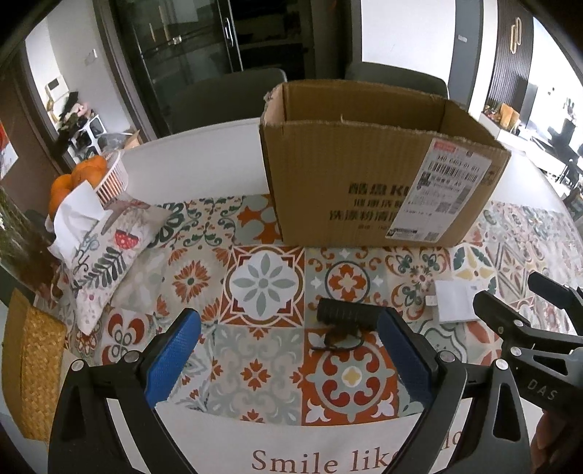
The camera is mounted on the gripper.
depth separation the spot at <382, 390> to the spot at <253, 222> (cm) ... 12.9
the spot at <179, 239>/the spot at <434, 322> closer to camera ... spot at <434, 322>
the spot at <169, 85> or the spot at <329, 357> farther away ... spot at <169, 85>
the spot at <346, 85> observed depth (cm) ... 21.8
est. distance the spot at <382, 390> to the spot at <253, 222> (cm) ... 25.5
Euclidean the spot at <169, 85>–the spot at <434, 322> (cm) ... 179.6
